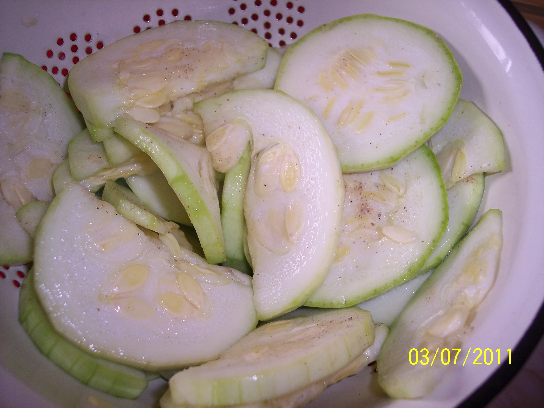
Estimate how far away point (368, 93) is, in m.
0.285
